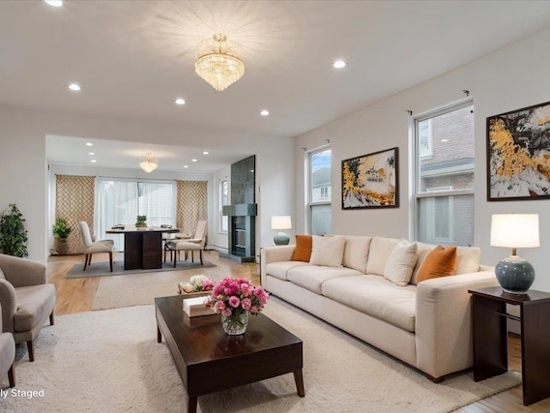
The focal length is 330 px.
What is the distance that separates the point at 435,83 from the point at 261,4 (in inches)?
98.1

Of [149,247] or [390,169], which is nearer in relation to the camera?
[390,169]

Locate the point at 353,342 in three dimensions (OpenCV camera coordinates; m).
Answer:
(0.67, 1.18, 2.86)

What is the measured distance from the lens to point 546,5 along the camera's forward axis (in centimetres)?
260

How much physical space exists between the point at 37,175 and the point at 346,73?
461cm

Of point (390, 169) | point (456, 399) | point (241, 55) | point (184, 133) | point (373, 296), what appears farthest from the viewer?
point (184, 133)

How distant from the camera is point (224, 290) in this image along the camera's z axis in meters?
2.09

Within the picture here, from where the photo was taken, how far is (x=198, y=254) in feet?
30.6

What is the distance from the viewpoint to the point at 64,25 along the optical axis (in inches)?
105

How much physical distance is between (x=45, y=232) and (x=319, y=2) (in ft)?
15.9

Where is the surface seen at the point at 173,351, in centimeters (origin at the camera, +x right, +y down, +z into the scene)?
(-66, 93, 210)

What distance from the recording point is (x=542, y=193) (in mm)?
2953

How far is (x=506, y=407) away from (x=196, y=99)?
4.45 metres

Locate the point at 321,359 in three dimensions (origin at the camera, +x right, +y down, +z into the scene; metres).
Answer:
(0.35, 1.17, 2.54)

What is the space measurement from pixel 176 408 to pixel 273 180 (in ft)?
16.9

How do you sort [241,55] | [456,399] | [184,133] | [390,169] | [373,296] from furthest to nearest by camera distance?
1. [184,133]
2. [390,169]
3. [241,55]
4. [373,296]
5. [456,399]

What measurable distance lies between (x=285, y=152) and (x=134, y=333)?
4723mm

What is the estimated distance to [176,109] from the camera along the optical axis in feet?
16.4

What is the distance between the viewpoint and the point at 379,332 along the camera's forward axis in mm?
2610

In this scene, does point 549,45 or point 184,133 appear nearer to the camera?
point 549,45

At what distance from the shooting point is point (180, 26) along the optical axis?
2730 mm

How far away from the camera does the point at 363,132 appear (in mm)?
5065

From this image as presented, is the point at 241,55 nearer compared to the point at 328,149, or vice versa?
the point at 241,55
